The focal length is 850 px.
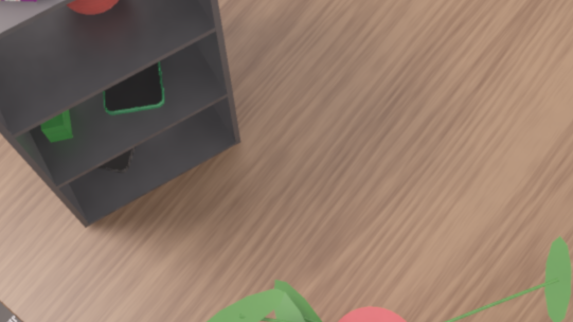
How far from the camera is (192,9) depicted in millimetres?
877

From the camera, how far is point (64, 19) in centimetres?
87.4

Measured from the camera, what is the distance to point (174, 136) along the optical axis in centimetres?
120.2

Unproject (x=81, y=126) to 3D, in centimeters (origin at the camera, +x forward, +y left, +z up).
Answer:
(102.1, 25.2, 4.2)

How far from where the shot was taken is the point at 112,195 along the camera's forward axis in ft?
3.850

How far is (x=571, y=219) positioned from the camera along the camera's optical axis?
1169 millimetres

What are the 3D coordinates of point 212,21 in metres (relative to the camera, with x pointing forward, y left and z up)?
(0.868, 0.077, 0.144)

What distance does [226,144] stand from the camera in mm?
1197

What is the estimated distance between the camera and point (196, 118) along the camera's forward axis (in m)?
1.211

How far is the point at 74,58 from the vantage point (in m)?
0.859

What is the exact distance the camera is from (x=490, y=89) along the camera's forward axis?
1231 mm

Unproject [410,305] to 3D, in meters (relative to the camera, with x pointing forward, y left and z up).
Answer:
(1.132, -0.161, -0.189)
